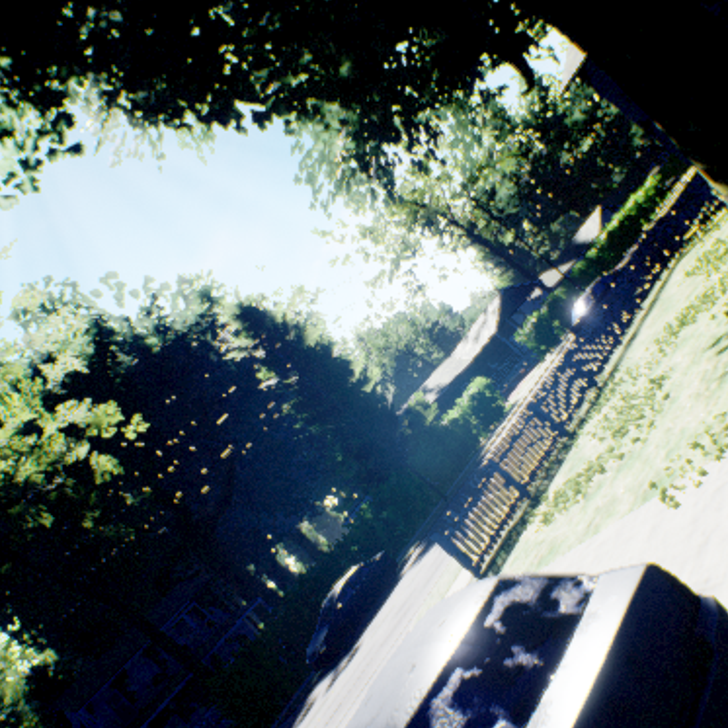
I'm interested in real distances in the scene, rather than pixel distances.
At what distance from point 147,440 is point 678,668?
174 feet

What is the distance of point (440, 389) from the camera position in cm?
5392

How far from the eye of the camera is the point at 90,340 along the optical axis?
52436mm

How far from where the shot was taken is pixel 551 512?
1097 centimetres

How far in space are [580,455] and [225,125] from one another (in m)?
11.3

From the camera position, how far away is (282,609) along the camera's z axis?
2626 cm

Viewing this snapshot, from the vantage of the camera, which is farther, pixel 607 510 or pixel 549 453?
pixel 549 453

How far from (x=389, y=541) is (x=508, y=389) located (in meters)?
33.3

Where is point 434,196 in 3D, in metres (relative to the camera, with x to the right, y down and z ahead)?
(8.12, -18.57, 70.09)

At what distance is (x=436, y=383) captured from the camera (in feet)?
188

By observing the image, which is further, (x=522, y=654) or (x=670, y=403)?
(x=670, y=403)

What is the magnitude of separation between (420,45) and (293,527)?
181ft

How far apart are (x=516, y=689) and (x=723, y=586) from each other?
2.45 metres

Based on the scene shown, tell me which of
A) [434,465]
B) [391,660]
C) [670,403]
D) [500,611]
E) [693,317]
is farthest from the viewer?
[434,465]

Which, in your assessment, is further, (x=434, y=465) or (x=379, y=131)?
(x=434, y=465)

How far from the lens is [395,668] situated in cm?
465

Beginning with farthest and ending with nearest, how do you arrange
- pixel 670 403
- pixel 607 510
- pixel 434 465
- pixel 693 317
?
pixel 434 465 > pixel 693 317 > pixel 670 403 > pixel 607 510

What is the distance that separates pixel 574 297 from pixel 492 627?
217 ft

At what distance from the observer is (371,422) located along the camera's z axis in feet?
129

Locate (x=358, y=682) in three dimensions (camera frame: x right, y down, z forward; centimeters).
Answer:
(-10, 791, 1522)

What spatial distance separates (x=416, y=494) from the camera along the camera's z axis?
32.5 m

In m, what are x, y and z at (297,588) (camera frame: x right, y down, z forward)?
(-2.83, 9.96, 27.49)

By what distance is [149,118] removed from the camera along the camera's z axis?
65.7ft
